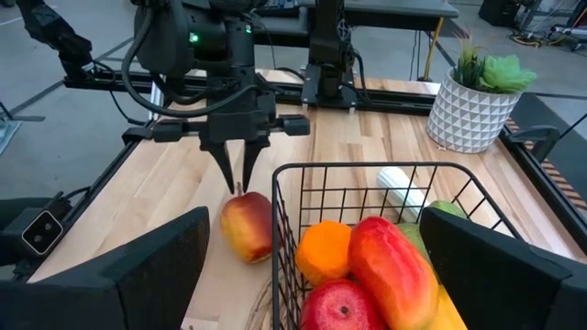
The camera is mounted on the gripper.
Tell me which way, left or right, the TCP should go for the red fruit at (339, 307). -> right
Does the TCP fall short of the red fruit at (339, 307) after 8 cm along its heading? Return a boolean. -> true
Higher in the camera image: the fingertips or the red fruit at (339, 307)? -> the fingertips
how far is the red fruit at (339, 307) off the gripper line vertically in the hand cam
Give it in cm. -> 15.1 cm down
